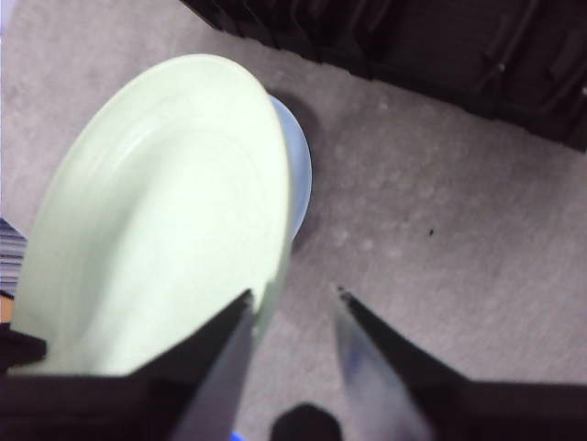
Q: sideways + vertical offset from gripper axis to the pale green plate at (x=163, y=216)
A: Left 6.4 centimetres, then up 0.4 centimetres
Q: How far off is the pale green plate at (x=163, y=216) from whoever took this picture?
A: Around 19.3 centimetres
